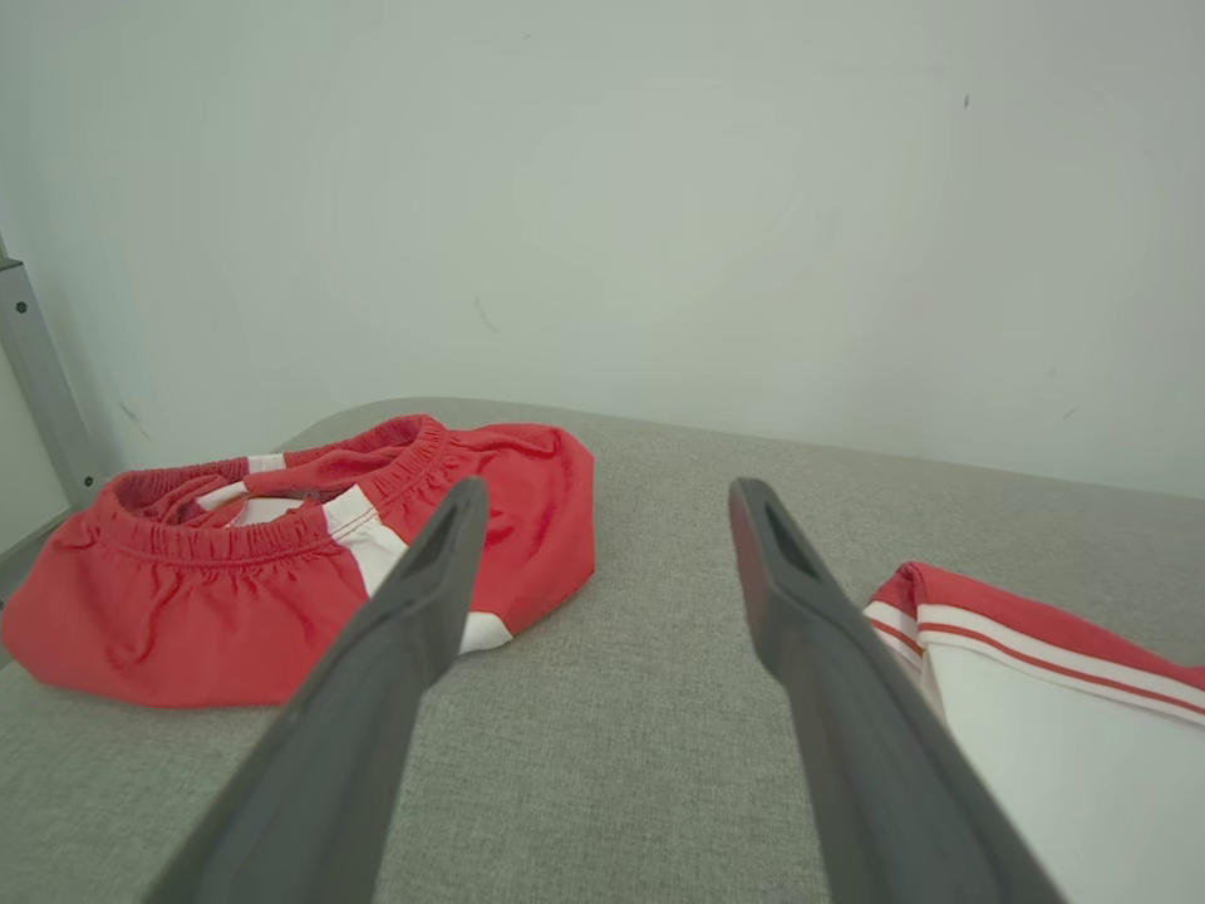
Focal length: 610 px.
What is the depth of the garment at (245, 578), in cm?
22.6
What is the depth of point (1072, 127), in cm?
43.4
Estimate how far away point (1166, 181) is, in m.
0.440
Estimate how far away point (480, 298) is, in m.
0.560
